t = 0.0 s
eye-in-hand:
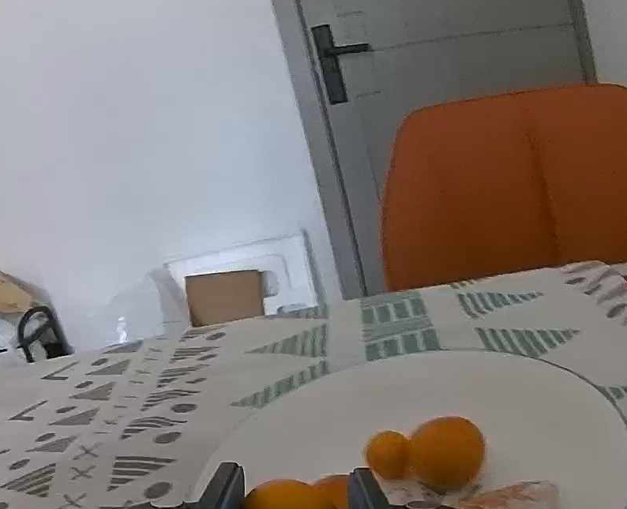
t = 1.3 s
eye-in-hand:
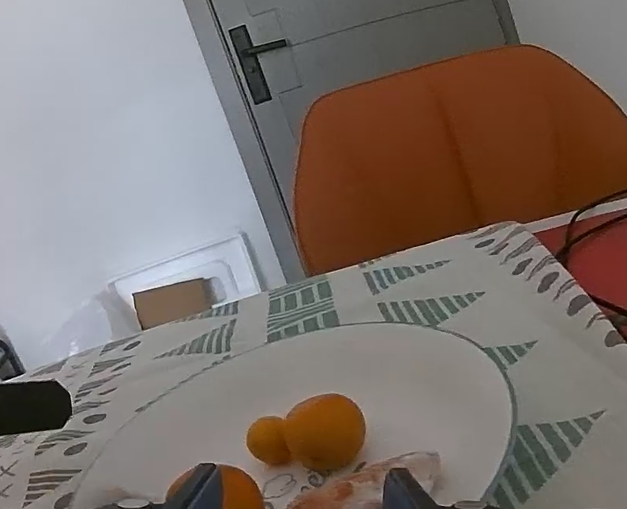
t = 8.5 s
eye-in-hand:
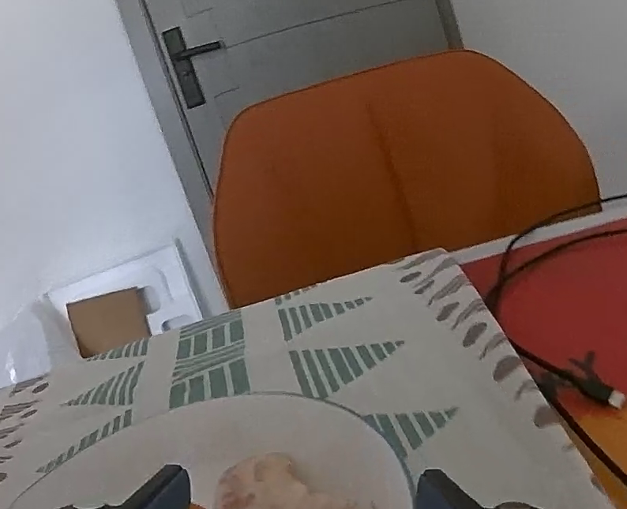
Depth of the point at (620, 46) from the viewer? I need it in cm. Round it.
The camera sees the point at (620, 46) at a depth of 89 centimetres.
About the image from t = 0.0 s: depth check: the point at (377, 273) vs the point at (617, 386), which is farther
Between the point at (377, 273) and the point at (617, 386), the more distant from the lens is the point at (377, 273).
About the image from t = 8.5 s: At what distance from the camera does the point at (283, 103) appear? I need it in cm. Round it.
The camera sees the point at (283, 103) at a depth of 76 centimetres.
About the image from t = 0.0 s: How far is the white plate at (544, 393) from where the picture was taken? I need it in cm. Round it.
The photo places the white plate at (544, 393) at a depth of 29 centimetres.
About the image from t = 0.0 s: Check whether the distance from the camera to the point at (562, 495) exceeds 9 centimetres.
Yes.
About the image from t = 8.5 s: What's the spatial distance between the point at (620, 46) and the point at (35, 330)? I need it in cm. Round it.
The Euclidean distance from the point at (620, 46) to the point at (35, 330) measures 161 centimetres.
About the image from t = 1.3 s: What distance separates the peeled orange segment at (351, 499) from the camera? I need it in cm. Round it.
The estimated depth of the peeled orange segment at (351, 499) from the camera is 22 centimetres.
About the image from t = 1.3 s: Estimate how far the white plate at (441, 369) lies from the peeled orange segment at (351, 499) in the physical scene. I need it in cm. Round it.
The real-world distance between the peeled orange segment at (351, 499) and the white plate at (441, 369) is approximately 8 centimetres.
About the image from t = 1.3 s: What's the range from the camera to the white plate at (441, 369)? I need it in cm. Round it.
The white plate at (441, 369) appears at a camera distance of 27 centimetres.
